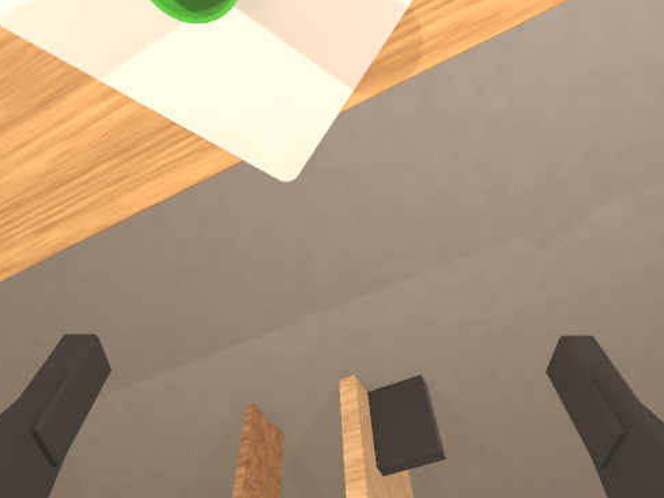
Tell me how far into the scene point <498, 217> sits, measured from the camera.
Roughly 1.26 metres
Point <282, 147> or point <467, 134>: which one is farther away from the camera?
Point <467, 134>
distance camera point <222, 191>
Roughly 1.18 metres
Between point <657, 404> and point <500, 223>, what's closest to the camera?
Point <500, 223>
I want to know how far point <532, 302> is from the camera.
Roughly 1.45 metres
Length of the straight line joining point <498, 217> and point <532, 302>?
Roughly 0.39 metres
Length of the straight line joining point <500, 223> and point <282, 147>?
Roughly 0.99 metres
